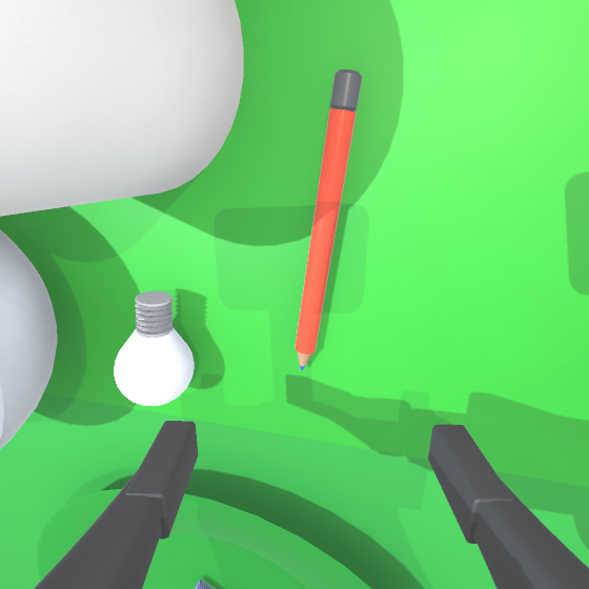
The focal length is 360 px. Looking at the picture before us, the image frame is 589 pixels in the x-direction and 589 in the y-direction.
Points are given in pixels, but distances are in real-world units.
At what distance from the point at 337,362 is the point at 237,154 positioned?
8.9 cm

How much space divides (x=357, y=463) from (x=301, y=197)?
0.394ft

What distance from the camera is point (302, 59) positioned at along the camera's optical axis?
0.371 feet

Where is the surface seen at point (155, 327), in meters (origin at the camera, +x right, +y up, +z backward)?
(-0.053, -0.013, -0.138)

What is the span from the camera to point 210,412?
0.174 metres

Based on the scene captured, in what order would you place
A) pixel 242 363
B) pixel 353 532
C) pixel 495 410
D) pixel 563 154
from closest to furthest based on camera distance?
1. pixel 563 154
2. pixel 495 410
3. pixel 242 363
4. pixel 353 532

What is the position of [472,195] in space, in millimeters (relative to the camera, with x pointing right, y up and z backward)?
(57, 32, -114)

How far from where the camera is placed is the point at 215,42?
0.098 m

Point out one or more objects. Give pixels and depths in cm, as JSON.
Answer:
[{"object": "bulb", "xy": [154, 354], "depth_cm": 13.8}, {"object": "pen", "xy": [327, 207], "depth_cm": 11.9}]

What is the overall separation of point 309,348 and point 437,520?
0.104 meters

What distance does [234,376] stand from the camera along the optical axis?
0.163m

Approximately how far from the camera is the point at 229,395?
0.167 metres

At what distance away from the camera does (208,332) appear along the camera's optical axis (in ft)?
0.518

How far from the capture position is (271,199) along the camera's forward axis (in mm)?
131

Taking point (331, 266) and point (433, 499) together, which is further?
point (433, 499)

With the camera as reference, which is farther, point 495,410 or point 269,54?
point 495,410

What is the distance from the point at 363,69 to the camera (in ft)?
0.361

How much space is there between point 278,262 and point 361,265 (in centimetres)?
3.2
